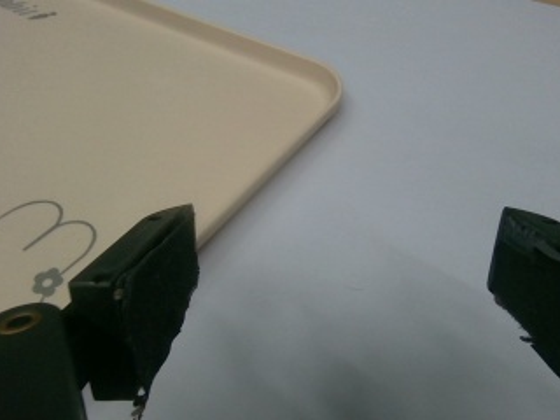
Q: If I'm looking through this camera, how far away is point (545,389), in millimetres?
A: The depth is 127 millimetres.
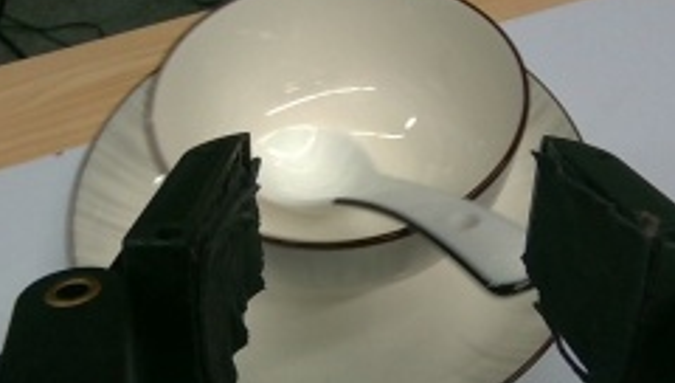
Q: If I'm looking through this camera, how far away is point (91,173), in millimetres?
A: The depth is 221 millimetres.
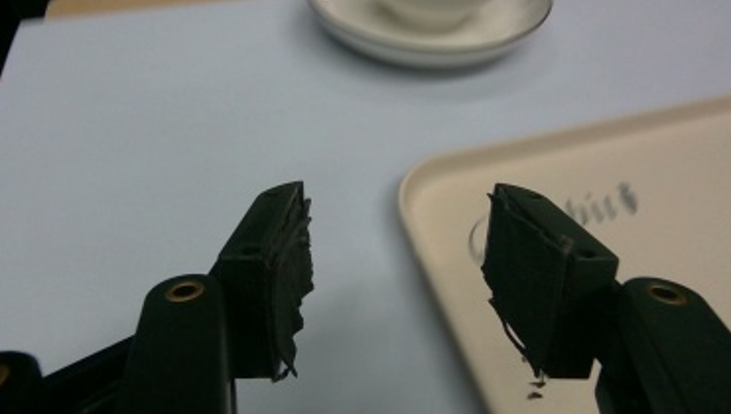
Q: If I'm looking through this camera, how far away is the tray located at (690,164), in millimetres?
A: The depth is 248 millimetres.
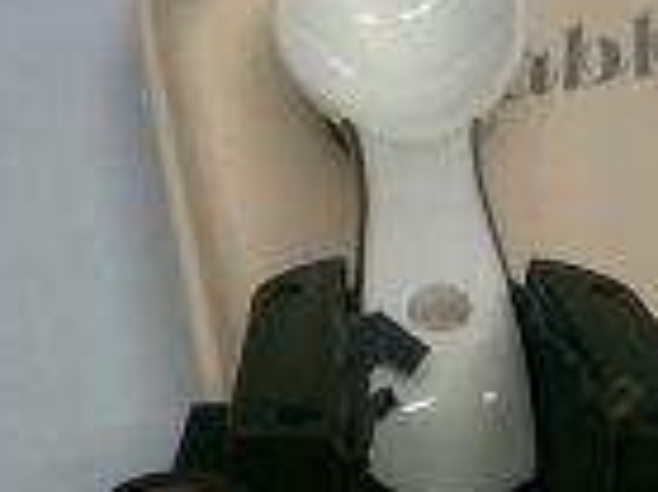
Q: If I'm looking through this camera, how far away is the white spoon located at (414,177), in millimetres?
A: The depth is 144 millimetres.
